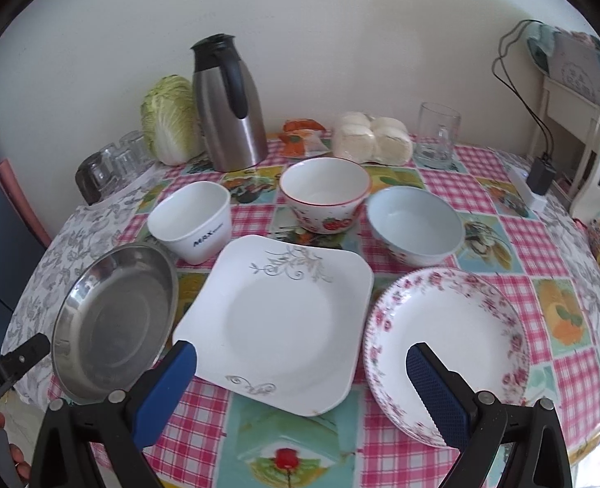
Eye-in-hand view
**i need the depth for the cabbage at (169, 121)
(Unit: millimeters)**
429

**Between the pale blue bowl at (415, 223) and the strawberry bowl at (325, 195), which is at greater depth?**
strawberry bowl

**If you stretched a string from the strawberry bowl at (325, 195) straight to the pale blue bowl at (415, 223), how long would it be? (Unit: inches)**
5.4

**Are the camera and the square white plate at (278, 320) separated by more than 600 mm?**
no

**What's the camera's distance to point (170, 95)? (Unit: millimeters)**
395

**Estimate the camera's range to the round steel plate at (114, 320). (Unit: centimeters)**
26.0

